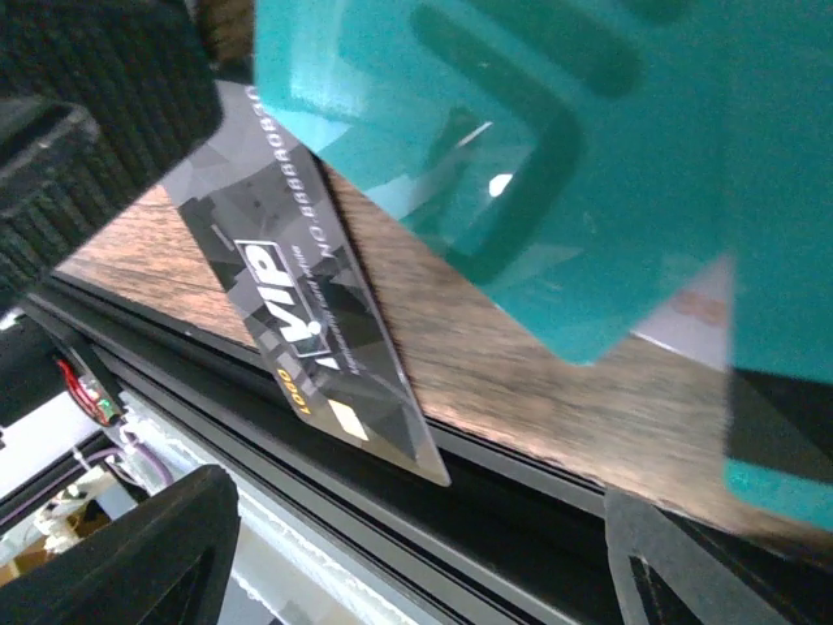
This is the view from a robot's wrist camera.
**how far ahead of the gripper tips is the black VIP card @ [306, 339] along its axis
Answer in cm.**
2 centimeters

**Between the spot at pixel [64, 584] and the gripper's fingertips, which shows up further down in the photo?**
the spot at pixel [64, 584]

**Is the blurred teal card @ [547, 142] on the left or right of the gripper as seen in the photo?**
right

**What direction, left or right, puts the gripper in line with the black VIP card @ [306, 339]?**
left

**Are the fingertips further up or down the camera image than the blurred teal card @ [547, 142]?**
down

